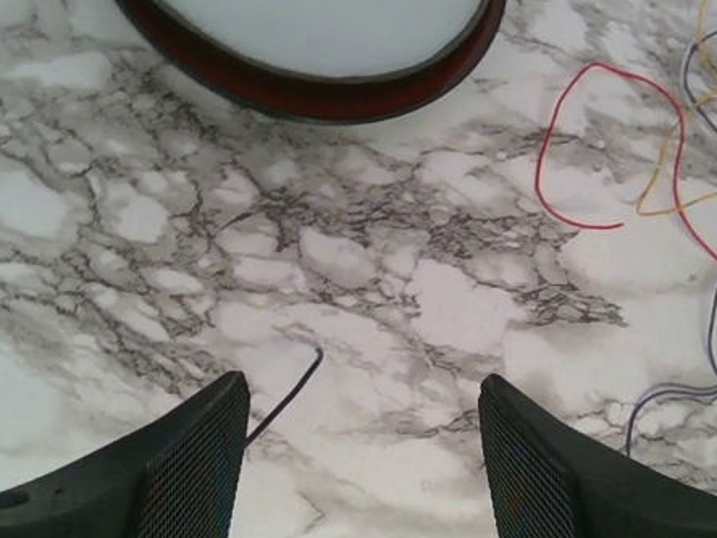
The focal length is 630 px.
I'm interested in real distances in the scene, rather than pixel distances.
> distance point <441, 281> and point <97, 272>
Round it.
Close to 16 cm.
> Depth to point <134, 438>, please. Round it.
It's about 10 cm away.
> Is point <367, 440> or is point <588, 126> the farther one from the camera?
Point <588, 126> sits farther back.
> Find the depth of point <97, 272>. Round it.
Somewhere near 27 cm.
